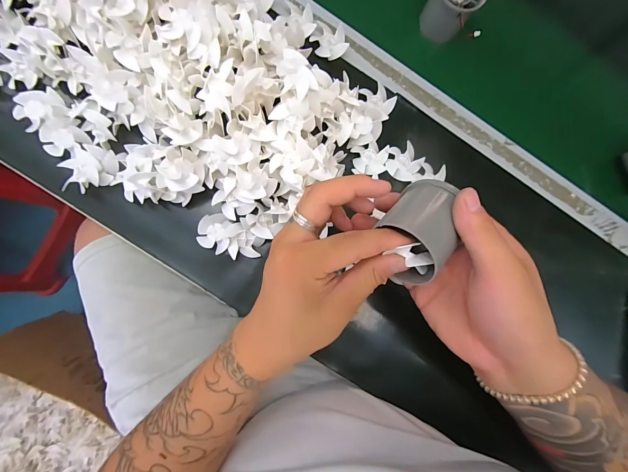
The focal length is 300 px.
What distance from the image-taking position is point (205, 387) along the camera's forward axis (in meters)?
0.230

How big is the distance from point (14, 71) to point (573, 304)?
67.5 centimetres

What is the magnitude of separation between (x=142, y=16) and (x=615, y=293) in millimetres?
602

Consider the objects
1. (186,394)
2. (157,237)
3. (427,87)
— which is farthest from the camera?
(427,87)

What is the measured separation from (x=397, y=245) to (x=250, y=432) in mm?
263

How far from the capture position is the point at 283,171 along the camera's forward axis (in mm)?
292

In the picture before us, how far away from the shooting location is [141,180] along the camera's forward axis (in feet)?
0.940

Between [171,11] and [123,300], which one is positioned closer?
[171,11]

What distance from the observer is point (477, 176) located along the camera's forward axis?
354 millimetres

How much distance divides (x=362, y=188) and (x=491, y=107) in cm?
52.2

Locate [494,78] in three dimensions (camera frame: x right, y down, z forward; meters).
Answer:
(0.327, -0.285, 0.542)

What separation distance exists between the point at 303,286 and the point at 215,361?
0.109m

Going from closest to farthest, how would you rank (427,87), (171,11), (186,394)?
(186,394), (171,11), (427,87)

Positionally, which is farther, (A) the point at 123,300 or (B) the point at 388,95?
(A) the point at 123,300

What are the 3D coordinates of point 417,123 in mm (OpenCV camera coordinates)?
(121, -131, 350)

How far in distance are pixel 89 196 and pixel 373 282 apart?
290 mm

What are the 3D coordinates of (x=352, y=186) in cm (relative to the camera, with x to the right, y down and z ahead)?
(2.5, -3.2, 19.3)

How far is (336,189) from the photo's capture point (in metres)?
0.192

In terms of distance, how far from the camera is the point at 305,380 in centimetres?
36.3

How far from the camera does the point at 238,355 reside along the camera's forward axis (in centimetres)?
22.1

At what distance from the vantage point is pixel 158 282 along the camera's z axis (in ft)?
1.410

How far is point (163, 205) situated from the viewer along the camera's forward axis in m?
0.311

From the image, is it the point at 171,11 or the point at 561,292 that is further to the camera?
the point at 561,292
